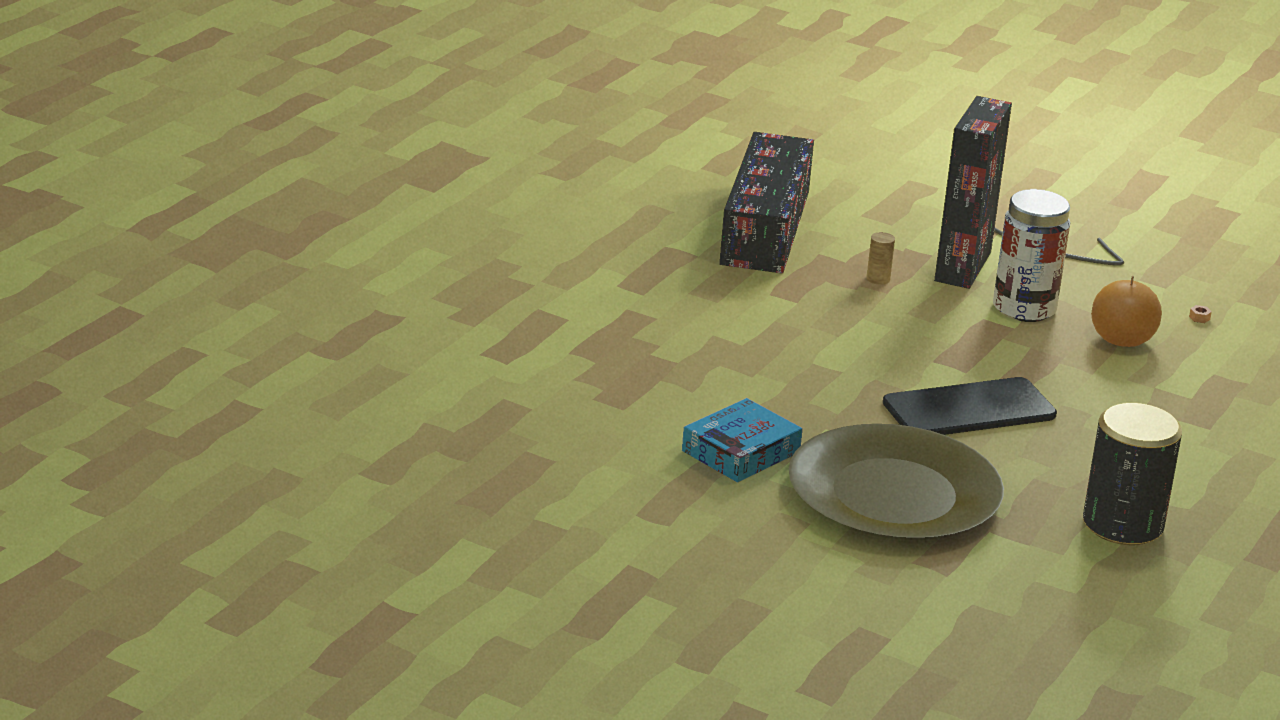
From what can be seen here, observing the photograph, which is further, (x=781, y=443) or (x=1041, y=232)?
(x=1041, y=232)

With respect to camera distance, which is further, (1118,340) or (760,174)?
(760,174)

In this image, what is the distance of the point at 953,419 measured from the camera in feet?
8.403

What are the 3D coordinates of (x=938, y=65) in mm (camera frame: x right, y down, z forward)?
(376, -371, 3354)

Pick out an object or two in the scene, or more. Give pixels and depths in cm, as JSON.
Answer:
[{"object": "cylinder", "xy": [880, 258], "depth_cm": 280.2}, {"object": "plate", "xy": [896, 480], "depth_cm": 246.5}]

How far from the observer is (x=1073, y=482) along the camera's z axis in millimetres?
2489

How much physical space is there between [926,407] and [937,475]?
11.9cm

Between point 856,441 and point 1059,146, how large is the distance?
787 mm

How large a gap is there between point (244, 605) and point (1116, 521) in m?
0.776

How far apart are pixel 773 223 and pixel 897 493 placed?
45.3 centimetres

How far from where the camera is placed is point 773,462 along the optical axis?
2.480m

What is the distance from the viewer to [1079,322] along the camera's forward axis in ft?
9.088

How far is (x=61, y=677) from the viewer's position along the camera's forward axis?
213.1 cm

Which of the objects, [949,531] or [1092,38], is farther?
[1092,38]

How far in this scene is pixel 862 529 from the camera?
2.364 metres

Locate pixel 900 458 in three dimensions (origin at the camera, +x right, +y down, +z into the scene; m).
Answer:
(0.244, 0.092, 2.499)

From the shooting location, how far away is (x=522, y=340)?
8.738ft

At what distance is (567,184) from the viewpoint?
2.985 meters
